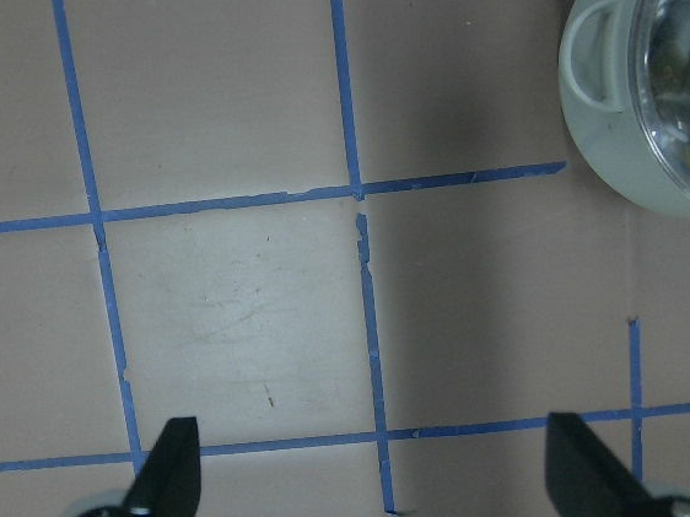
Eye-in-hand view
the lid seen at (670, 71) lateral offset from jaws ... Right by 26cm
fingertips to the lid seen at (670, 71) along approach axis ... 30cm
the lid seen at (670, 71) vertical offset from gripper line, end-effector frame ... Up by 14cm
